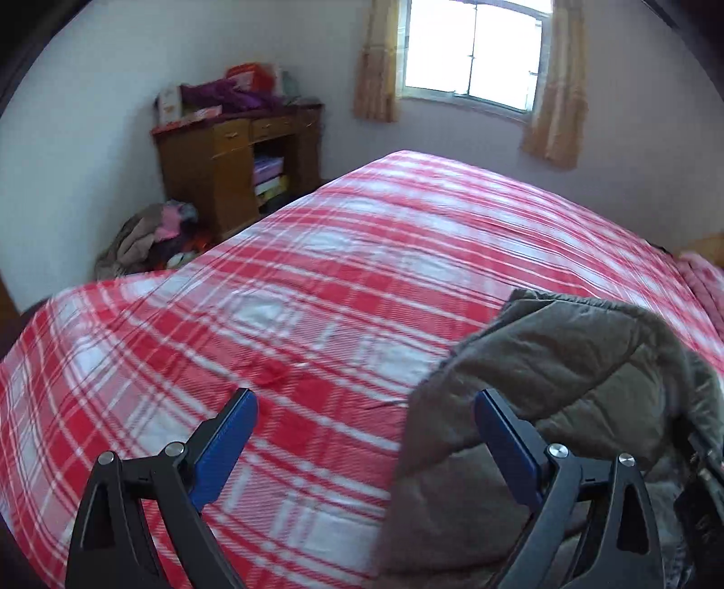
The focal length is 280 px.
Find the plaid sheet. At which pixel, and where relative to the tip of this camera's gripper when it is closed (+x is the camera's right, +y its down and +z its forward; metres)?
(317,272), offset (-0.059, -0.086, 0.209)

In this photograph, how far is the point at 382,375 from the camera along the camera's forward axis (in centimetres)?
24.4

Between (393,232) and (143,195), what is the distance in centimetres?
164.5

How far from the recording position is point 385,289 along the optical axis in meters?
0.33

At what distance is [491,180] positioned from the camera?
85.1 cm

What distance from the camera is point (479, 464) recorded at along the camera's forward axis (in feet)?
0.40

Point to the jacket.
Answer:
(566,363)

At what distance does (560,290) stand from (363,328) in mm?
328

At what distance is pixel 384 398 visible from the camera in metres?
0.23

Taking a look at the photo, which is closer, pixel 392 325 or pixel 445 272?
pixel 392 325

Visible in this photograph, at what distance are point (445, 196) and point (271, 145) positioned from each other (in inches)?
62.09

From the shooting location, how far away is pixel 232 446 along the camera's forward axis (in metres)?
0.09

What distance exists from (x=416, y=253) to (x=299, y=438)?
0.29m

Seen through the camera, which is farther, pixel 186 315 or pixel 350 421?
pixel 186 315

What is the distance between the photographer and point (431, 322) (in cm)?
29.6

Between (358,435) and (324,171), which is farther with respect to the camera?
(324,171)

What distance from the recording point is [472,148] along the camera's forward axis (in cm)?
157.1

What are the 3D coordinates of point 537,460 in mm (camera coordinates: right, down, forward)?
(52, 44, 64)

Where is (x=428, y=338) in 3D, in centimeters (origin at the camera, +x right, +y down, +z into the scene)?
(6.4, 2.5, 28.0)
